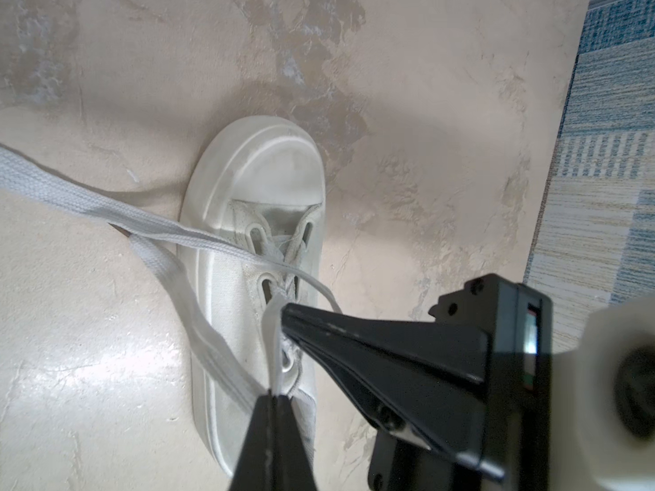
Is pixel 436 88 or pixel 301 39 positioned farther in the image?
pixel 436 88

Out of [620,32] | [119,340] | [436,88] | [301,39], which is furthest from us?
[620,32]

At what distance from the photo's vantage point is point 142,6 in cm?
15.5

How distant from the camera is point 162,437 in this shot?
0.212m

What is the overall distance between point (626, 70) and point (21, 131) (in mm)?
790

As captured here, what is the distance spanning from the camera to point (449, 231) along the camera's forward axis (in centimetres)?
42.0

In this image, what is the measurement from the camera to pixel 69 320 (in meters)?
0.158

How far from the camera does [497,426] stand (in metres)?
0.117

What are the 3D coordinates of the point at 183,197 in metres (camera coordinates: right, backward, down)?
(-0.099, -0.190, -0.031)

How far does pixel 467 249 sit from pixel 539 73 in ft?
0.861

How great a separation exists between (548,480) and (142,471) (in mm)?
247

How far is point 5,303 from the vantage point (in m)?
0.136

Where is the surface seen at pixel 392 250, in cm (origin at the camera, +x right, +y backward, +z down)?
(6.7, -35.0, 0.5)

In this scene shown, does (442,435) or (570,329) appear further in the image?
(570,329)

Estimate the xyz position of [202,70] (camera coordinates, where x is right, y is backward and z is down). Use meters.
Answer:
(-0.083, -0.183, -0.108)

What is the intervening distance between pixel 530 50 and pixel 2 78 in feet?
1.885

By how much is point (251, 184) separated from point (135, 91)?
0.286ft

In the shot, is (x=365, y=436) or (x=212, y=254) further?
(x=365, y=436)

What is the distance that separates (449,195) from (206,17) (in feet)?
1.066

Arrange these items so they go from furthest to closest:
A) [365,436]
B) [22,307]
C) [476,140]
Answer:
1. [476,140]
2. [365,436]
3. [22,307]

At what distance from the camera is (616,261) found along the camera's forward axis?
1.898 feet

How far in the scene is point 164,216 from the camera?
0.604ft

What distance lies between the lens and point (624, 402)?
0.287ft
